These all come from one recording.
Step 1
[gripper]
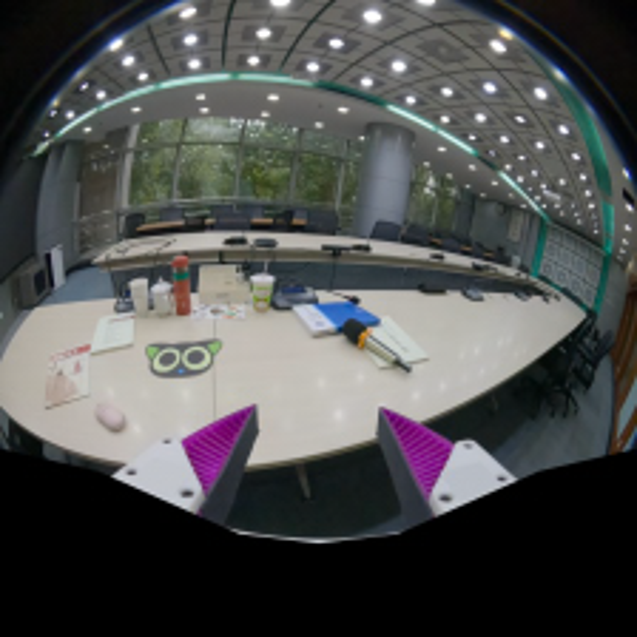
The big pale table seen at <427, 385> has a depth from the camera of 0.67 meters.
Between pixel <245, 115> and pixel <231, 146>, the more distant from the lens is pixel <231, 146>.
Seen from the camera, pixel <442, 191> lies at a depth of 6.72 meters.
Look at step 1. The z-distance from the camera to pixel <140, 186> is 3.64 meters.
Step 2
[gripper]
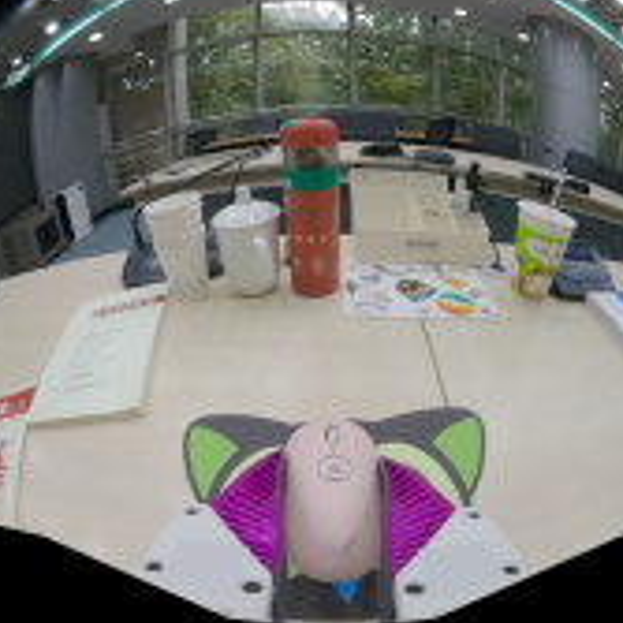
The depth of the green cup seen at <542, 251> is 0.34 meters.
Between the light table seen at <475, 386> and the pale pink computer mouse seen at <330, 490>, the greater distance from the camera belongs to the light table.
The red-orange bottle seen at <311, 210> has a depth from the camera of 0.36 meters.
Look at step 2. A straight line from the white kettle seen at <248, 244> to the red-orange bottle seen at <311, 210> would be 0.08 meters long.
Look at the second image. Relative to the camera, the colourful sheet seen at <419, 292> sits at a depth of 0.42 meters.
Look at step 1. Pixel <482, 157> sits 3.91 meters from the camera.
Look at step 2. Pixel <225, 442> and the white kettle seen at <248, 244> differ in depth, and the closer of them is pixel <225, 442>.
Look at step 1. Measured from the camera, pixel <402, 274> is 3.73 meters away.
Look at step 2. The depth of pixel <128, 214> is 3.78 meters.
